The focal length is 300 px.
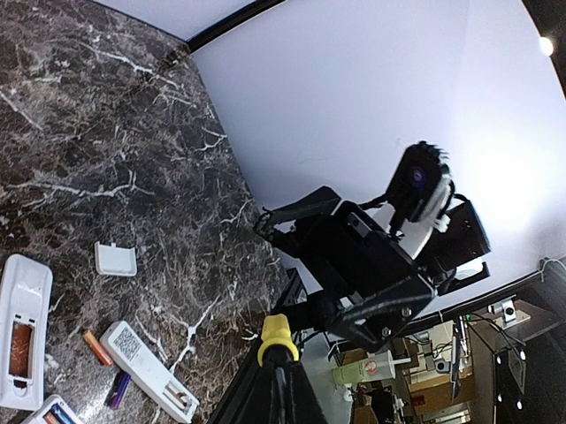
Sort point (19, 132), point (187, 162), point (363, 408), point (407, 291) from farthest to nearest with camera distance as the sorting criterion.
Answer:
point (363, 408) → point (187, 162) → point (19, 132) → point (407, 291)

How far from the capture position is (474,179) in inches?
26.31

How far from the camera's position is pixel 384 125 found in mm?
713

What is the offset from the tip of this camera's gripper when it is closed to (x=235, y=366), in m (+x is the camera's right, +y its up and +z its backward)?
(-0.067, -0.195, -0.357)

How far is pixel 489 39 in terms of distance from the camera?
1.881ft

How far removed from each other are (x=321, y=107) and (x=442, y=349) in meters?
0.806

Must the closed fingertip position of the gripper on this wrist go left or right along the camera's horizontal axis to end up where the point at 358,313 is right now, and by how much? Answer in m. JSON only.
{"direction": "right", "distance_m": 0.042}

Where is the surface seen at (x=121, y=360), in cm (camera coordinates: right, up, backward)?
(-15.7, -15.0, -25.7)

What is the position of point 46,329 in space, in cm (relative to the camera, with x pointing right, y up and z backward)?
(-21.1, -10.7, -21.0)

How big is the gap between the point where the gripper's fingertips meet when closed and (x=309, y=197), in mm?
155

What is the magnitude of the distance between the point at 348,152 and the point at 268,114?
23.7cm

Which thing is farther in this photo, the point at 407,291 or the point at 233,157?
the point at 233,157

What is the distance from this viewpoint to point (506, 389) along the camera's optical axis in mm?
4246

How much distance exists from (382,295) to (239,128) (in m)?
0.731

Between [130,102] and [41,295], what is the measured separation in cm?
34.6

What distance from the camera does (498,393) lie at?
4299 mm

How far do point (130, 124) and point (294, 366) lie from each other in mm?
450

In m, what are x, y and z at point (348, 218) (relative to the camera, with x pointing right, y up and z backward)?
(0.063, -0.005, -0.255)

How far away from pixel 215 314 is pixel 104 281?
0.207 meters

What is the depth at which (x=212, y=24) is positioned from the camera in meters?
0.736

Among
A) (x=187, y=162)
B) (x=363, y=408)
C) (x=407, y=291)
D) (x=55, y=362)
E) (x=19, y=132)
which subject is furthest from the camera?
(x=363, y=408)

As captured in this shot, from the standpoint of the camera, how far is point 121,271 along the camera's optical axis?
31.7 centimetres

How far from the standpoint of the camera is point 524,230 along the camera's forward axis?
645mm

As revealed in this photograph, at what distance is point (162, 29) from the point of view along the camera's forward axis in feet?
2.082

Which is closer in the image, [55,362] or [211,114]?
[55,362]

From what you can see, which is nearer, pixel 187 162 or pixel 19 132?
pixel 19 132

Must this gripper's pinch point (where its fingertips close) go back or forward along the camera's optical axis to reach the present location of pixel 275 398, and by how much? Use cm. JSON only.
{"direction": "back", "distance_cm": 2.1}
